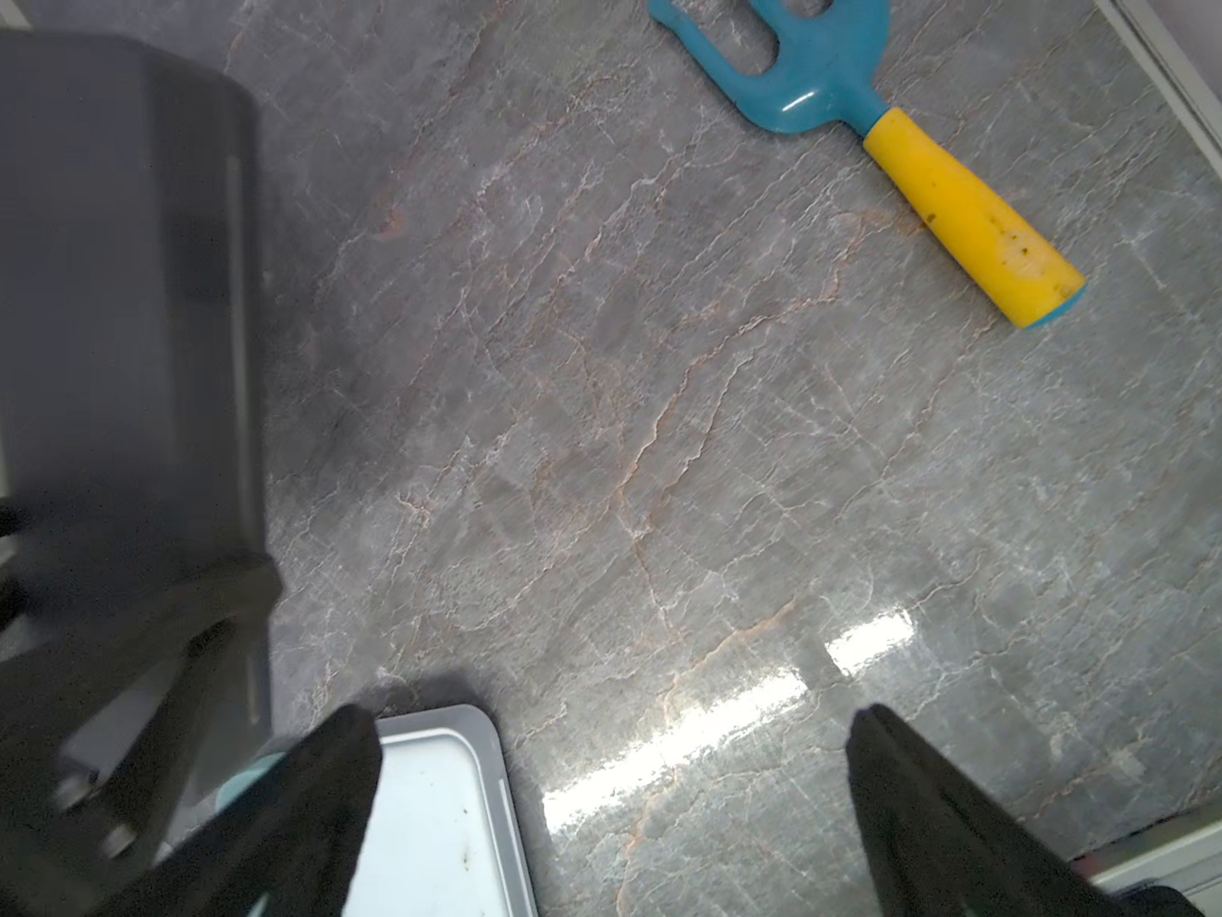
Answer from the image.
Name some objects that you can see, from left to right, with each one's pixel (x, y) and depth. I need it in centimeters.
white tray: [442, 837]; 23.3 cm
garden fork: [822, 72]; 22.3 cm

